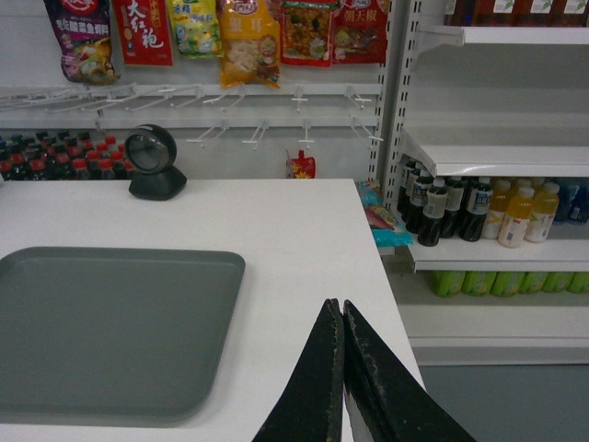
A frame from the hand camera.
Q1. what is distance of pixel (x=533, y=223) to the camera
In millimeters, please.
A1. 1066 mm.

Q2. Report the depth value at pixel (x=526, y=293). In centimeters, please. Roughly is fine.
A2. 129 cm.

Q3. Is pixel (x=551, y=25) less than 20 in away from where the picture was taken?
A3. Nope.

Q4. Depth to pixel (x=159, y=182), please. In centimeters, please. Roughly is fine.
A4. 68 cm.

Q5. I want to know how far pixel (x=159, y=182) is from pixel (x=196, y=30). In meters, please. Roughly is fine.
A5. 0.53 m.

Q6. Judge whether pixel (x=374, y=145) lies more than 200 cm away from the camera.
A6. Nope.

